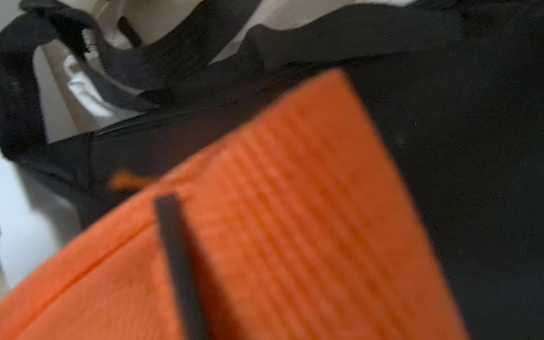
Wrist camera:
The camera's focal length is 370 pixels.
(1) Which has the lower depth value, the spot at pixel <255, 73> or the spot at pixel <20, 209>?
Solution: spot at pixel <255, 73>
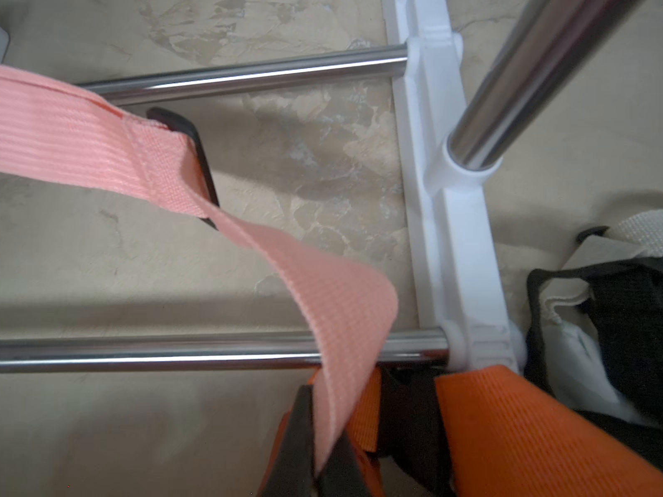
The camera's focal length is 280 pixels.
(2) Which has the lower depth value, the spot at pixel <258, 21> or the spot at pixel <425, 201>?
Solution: spot at pixel <425, 201>
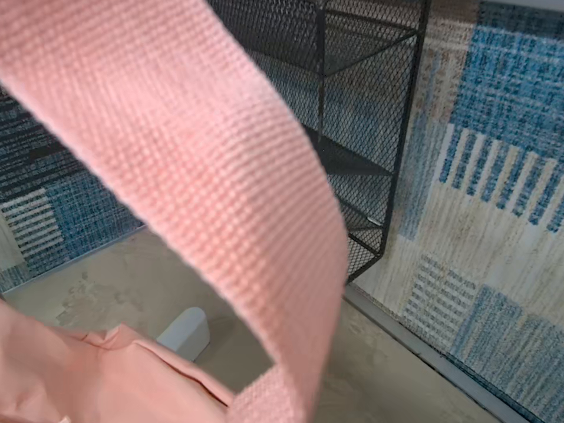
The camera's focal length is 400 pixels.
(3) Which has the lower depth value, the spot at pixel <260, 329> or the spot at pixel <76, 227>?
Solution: spot at pixel <260, 329>
